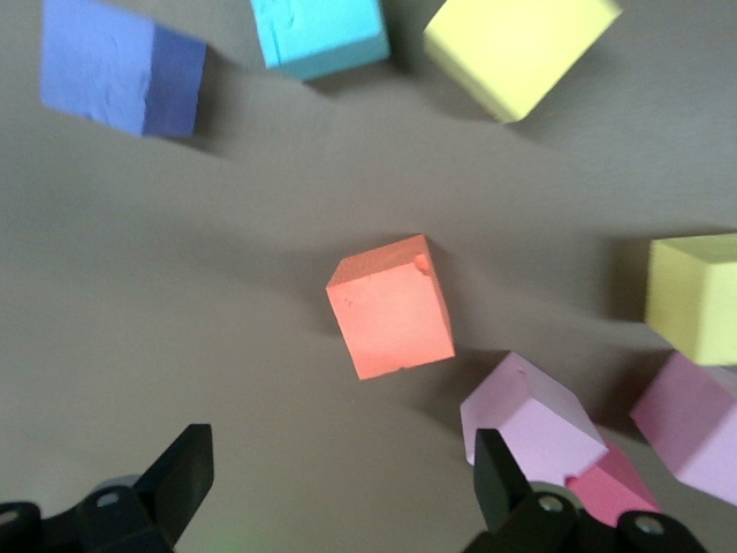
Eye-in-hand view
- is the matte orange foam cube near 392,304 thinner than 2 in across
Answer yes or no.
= no
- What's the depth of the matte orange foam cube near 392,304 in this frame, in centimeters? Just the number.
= 25.3
